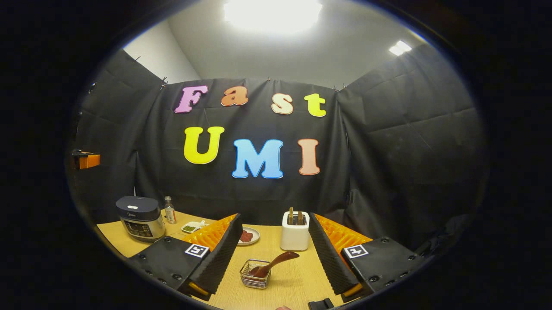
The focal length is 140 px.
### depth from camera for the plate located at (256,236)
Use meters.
around 0.582m

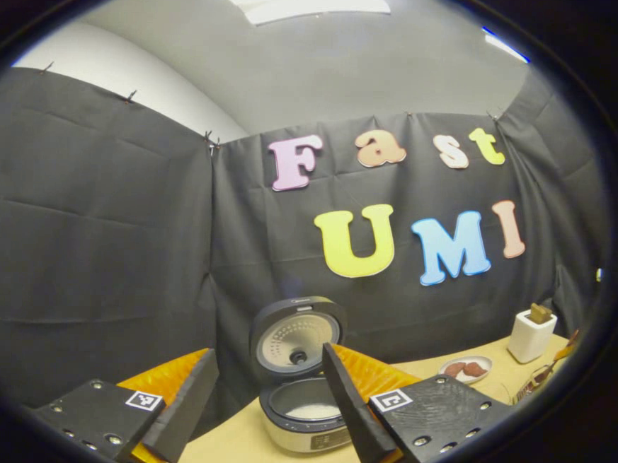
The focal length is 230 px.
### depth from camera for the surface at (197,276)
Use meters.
around 0.976m

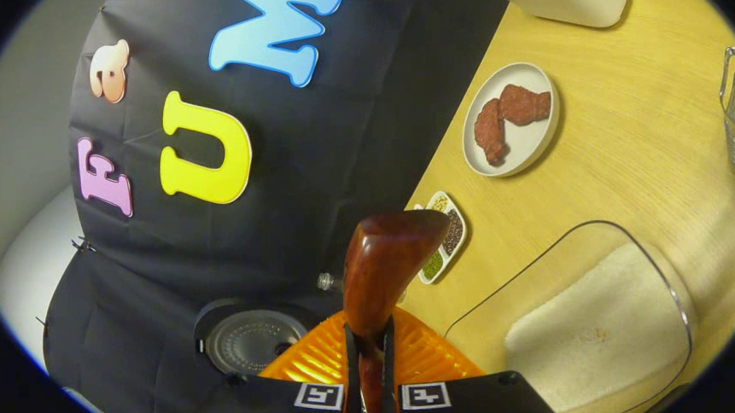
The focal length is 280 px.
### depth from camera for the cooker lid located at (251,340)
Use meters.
around 0.449m

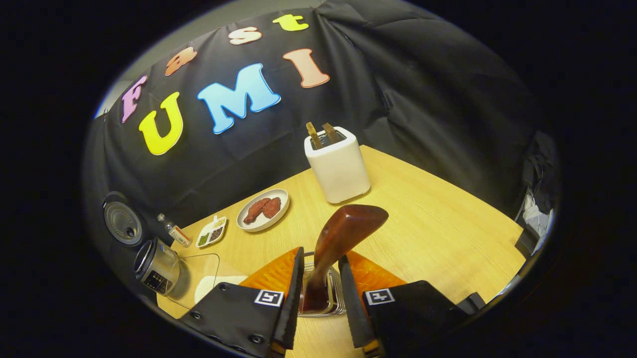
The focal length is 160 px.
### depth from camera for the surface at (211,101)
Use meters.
around 0.529m

